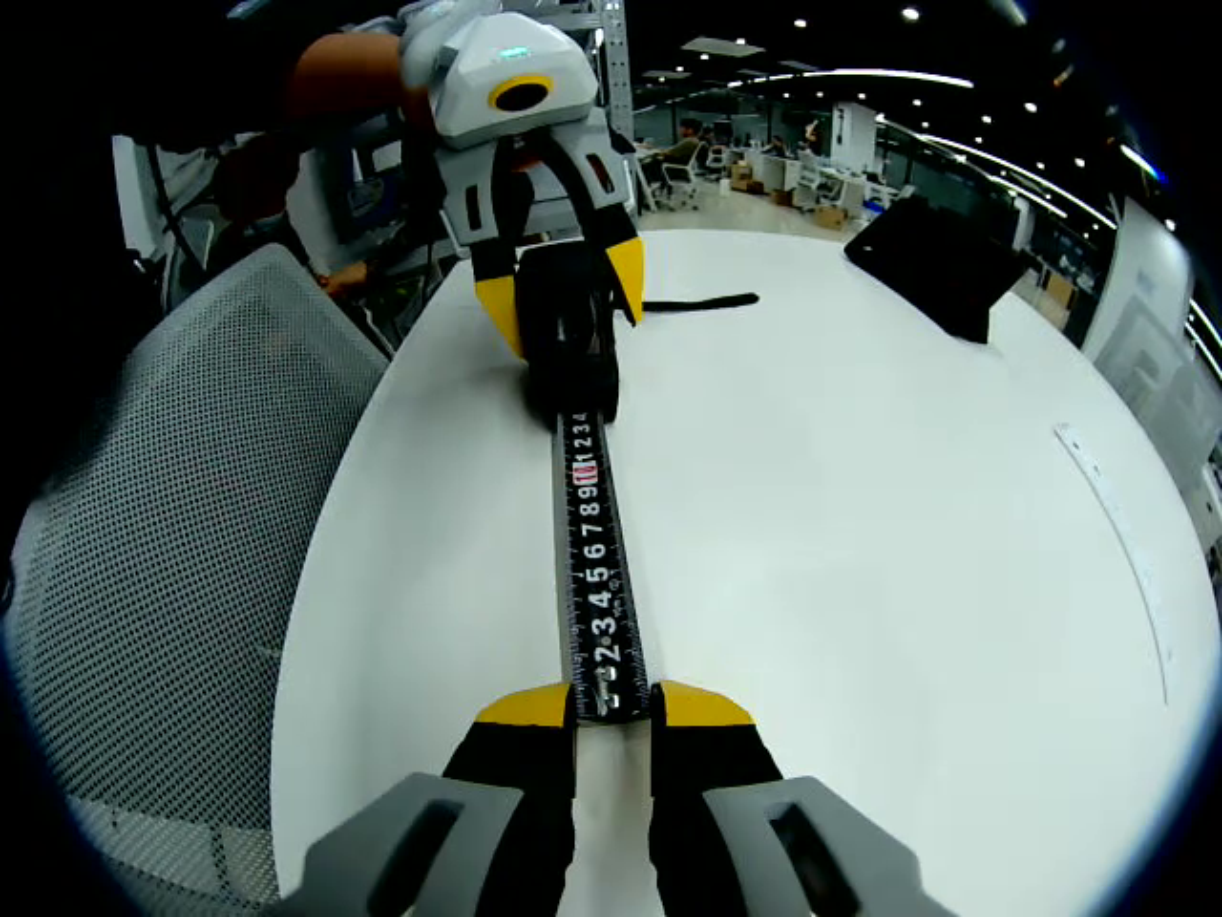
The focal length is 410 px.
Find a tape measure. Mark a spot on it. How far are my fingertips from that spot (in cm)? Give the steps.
Where the fingertips would meet: at (628, 668), depth ≈ 12.5 cm
Tape measure: at (608, 677), depth ≈ 11.5 cm
Forward = object depth − fingertip depth = 11.5 − 12.5 = -1.0 cm
Right of the fingertips ≈ -0.7 cm
Down from the fingertips ≈ -0.2 cm
Total distance = √(forward² + right² + down²) = √((-1.0)² + (-0.7)² + (-0.2)²) = 1.2 cm
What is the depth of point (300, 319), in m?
0.23
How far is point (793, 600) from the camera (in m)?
0.14
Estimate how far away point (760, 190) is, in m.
3.48
